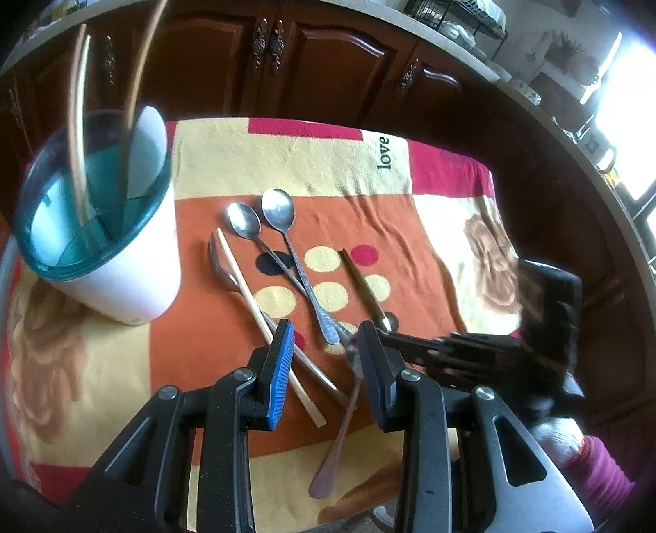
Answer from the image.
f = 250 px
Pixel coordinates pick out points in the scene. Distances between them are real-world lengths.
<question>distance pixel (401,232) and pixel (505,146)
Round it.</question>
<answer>73 cm</answer>
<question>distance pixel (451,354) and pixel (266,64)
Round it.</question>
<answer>71 cm</answer>
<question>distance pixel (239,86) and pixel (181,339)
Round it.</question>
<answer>64 cm</answer>
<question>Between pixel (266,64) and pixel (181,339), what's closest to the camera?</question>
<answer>pixel (181,339)</answer>
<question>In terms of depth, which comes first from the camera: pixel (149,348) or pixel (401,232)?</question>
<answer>pixel (149,348)</answer>
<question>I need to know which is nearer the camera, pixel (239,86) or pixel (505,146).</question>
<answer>pixel (239,86)</answer>
